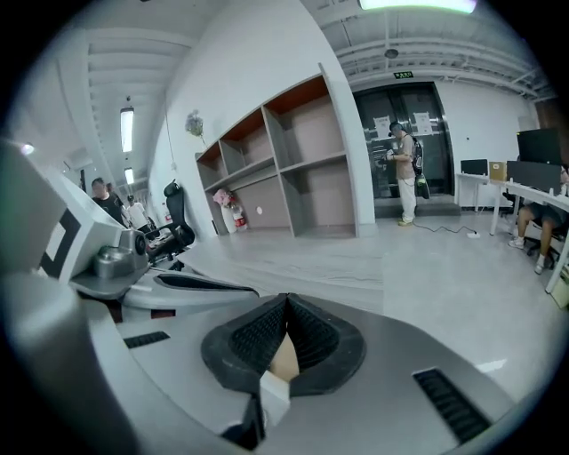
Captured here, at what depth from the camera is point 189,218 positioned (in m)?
1.553

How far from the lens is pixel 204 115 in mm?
765

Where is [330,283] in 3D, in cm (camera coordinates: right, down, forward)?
(9.0, 11.4, 26.0)

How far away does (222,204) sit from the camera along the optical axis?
836 mm

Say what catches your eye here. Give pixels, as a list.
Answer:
- person (404, 169)

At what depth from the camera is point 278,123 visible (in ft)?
1.590

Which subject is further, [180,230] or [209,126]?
[180,230]

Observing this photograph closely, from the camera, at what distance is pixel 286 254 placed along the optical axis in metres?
0.431

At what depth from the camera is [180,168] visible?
4.192 feet

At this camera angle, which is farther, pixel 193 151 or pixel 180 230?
pixel 180 230

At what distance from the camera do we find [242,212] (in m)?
0.879

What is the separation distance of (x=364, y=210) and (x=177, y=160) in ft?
6.454

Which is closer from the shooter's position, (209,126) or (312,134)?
(312,134)

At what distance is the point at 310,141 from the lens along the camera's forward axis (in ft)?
1.619

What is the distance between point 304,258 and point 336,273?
0.116m

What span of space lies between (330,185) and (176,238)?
5.081 feet

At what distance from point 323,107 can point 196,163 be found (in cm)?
81.4

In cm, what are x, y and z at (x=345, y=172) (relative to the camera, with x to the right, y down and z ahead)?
(22.7, -21.9, 47.6)
